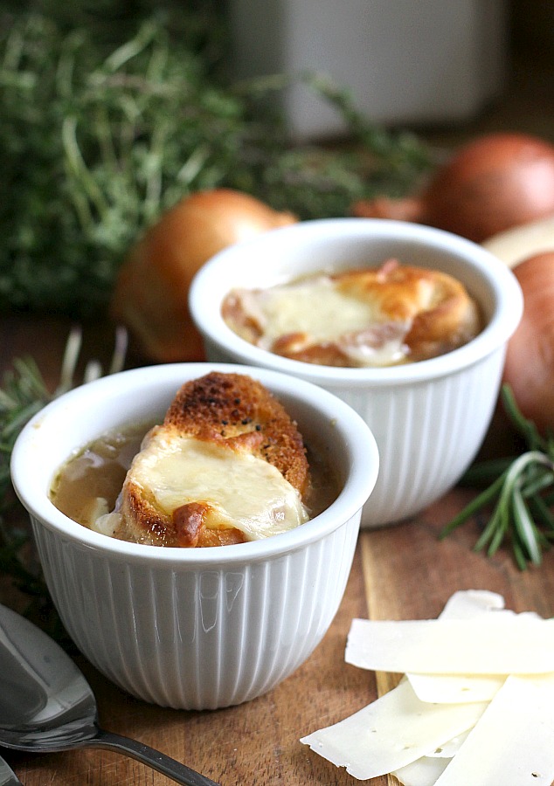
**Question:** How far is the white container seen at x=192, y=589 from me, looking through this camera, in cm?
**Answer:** Depth: 38cm.

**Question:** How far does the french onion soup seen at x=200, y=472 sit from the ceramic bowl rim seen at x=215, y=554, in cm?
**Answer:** My estimate is 4cm.

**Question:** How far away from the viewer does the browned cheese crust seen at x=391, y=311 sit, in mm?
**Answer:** Its depth is about 496mm.

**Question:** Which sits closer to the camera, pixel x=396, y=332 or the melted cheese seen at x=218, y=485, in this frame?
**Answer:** It looks like the melted cheese seen at x=218, y=485 is nearer.

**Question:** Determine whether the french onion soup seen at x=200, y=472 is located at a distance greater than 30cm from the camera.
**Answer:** yes

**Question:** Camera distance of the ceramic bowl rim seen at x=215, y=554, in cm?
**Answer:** The ceramic bowl rim seen at x=215, y=554 sits about 38cm away.

